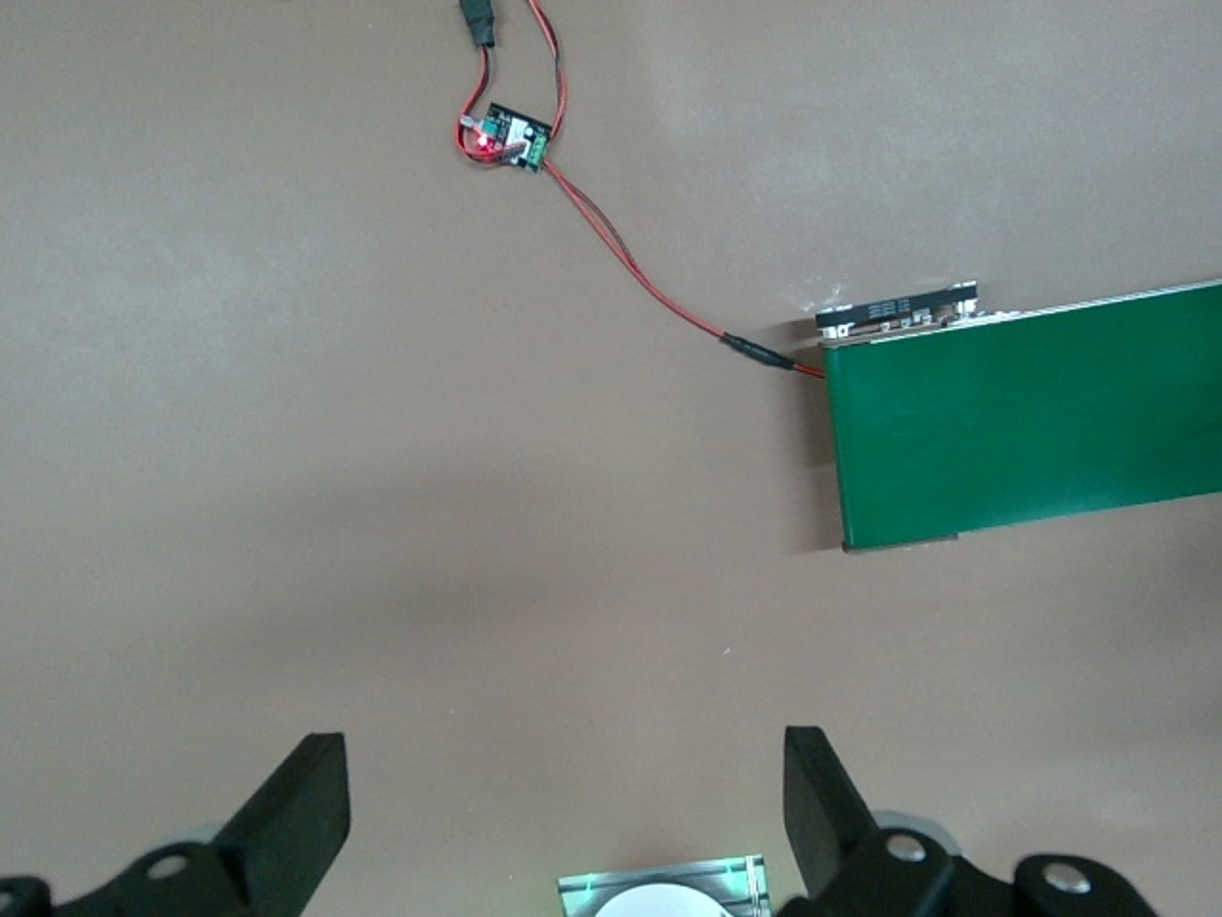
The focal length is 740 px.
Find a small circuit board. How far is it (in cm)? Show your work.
Location: (510, 132)
Endpoints: (481, 125), (545, 150)
Span in the image = √((545 − 481)² + (150 − 125)²) = 69 px
Actual span ≈ 5.0 cm
Distance = focal length × actual span / span in the image = 740 × 5.0 / 69 = 53.6 cm
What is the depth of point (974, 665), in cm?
63.6
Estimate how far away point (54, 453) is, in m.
0.616
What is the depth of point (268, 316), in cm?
58.6
